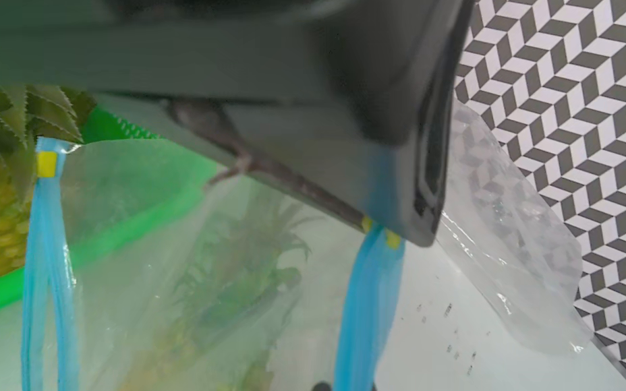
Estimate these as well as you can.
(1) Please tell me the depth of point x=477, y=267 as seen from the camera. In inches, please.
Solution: It's 22.6 inches away.
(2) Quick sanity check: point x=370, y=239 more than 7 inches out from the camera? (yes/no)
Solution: No
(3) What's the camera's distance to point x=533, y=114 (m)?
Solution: Roughly 0.552 meters from the viewpoint.
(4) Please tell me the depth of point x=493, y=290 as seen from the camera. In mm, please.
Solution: Maybe 571 millimeters.
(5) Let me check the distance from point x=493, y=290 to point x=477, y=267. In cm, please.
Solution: About 3.0 centimeters.
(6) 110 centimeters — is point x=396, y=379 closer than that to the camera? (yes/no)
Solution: Yes
